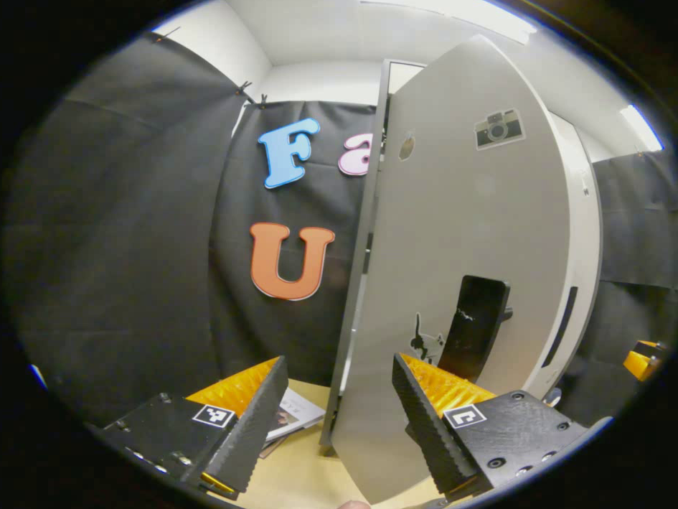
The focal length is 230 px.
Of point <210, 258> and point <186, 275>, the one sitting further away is point <210, 258>.
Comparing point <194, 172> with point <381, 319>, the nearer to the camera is point <381, 319>.
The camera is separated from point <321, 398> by 662 millimetres.
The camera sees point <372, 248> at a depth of 313 millimetres.
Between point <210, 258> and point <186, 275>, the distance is 178 millimetres.
